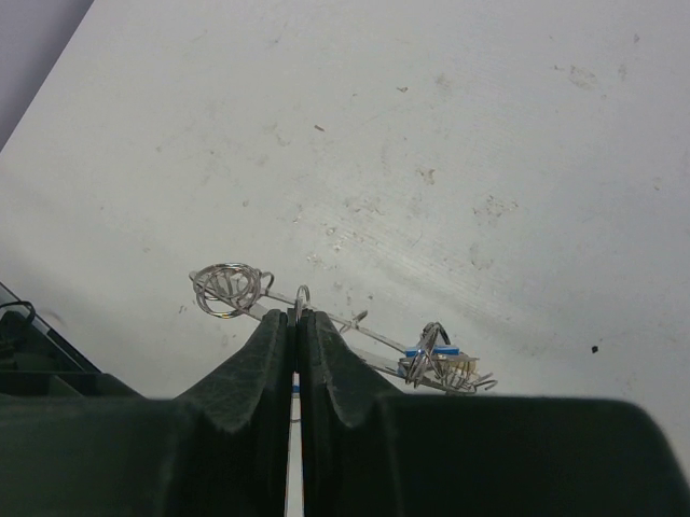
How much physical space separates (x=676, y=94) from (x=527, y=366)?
0.266 m

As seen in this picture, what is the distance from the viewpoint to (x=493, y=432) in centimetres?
3.3

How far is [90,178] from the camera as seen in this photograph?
21.34 inches

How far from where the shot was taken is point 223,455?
4.0 cm

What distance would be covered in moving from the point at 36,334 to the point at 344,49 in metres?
0.472

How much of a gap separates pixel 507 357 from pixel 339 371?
0.352 meters

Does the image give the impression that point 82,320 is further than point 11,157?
No

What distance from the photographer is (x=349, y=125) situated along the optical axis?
481 millimetres

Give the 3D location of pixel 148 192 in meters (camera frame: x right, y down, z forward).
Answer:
(-0.226, -0.076, 0.520)

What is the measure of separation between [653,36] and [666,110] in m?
0.072

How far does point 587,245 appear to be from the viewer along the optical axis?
16.24 inches

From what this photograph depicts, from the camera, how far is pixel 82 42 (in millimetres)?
587

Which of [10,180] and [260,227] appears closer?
[260,227]

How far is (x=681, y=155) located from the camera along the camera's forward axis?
411 millimetres

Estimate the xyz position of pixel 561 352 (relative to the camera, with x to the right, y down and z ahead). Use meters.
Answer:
(0.177, 0.078, 0.400)

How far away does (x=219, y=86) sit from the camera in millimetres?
525

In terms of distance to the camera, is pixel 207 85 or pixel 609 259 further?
pixel 207 85
